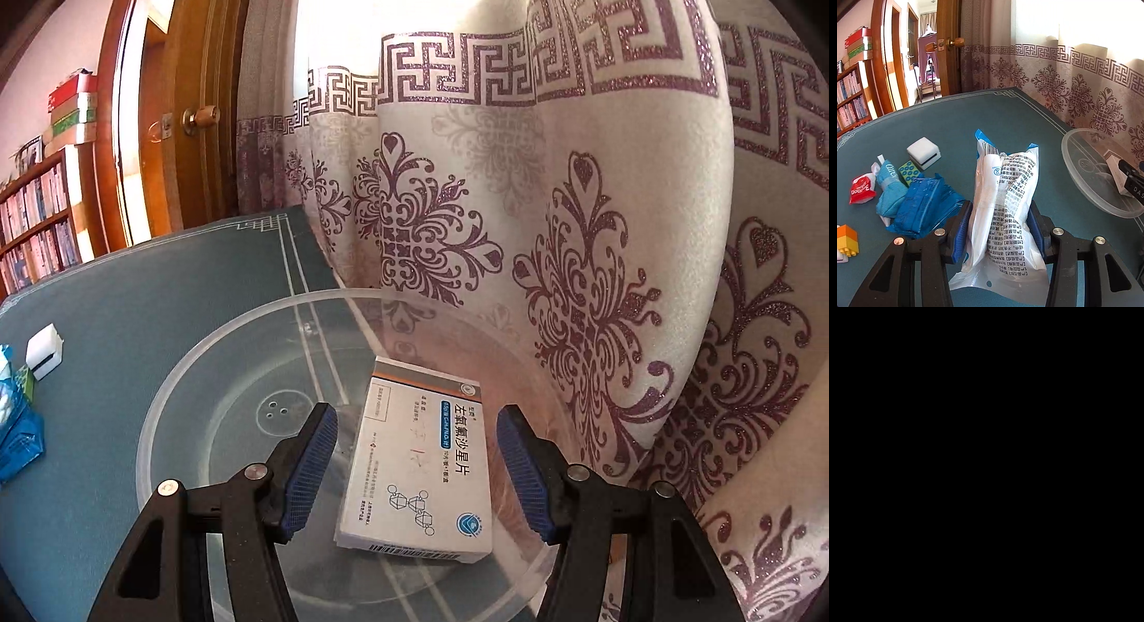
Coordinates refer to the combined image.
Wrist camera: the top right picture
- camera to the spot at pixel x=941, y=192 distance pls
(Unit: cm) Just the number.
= 17.5
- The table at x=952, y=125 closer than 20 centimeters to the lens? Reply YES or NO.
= NO
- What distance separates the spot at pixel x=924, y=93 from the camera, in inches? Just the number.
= 112.4
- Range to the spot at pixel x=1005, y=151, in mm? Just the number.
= 276
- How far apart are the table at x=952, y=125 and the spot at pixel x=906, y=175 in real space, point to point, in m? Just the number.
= 0.173
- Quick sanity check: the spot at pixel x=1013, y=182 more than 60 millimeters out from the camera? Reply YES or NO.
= YES
